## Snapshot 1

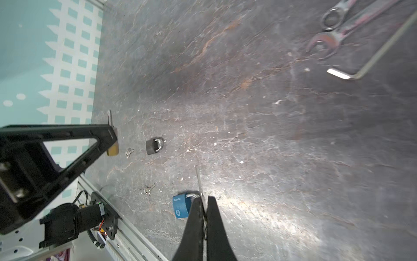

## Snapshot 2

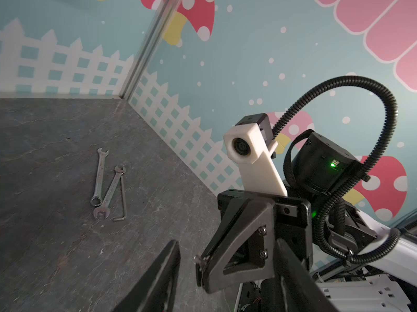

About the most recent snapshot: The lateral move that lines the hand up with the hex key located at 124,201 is 9.4 in to the left.
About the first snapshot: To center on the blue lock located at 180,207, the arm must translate left.
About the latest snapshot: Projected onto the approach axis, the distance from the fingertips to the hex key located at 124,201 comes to 10.4 in.
